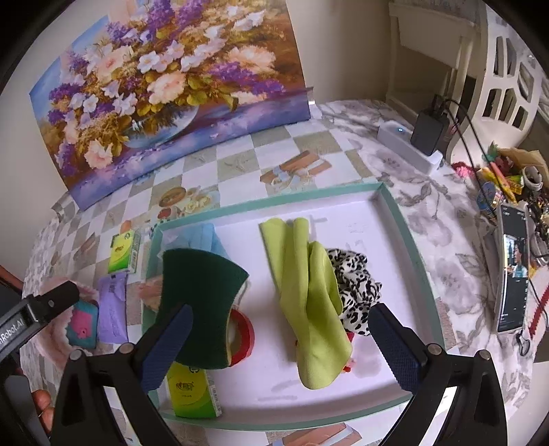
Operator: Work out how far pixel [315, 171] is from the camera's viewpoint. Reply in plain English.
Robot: Along the camera's viewing axis, pixel [315, 171] is 28.7 cm out.
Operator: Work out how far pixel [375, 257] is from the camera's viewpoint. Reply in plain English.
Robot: Along the camera's viewing axis, pixel [375, 257] is 21.3 cm out.
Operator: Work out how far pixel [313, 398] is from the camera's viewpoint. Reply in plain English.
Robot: Along the camera's viewing axis, pixel [313, 398] is 15.5 cm out.
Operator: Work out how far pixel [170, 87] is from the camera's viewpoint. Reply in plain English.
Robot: Along the camera's viewing axis, pixel [170, 87] is 26.2 cm out.
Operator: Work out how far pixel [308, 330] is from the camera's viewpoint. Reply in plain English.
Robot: Along the camera's viewing axis, pixel [308, 330] is 15.0 cm out.
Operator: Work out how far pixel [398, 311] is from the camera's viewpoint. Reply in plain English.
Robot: Along the camera's viewing axis, pixel [398, 311] is 18.1 cm out.
